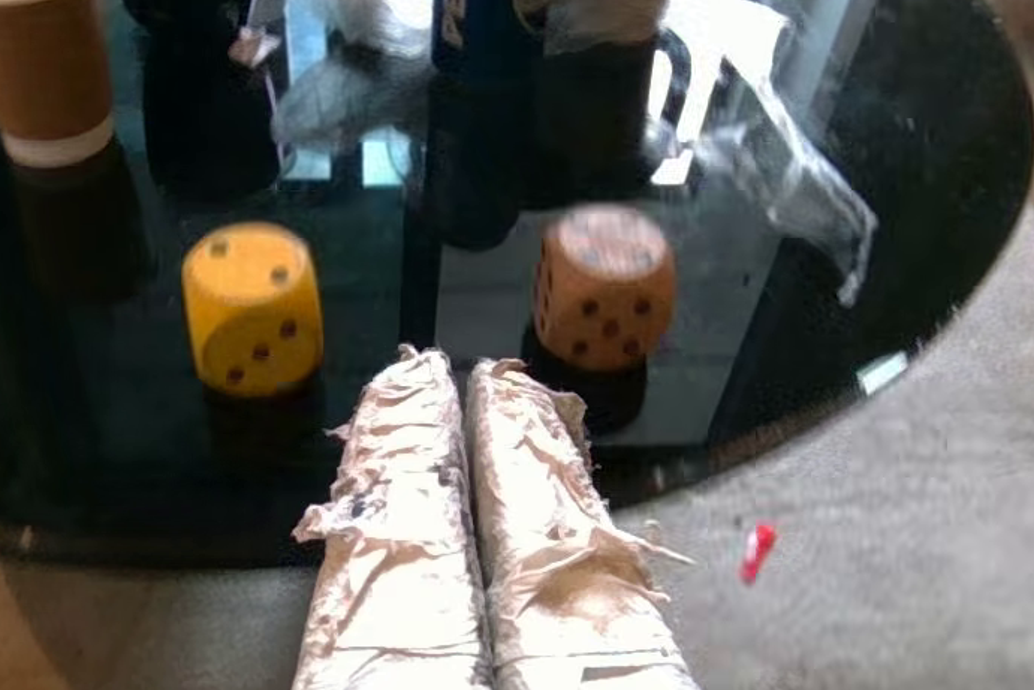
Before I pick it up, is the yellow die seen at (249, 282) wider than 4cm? yes
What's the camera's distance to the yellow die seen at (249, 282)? 36.9cm from the camera.
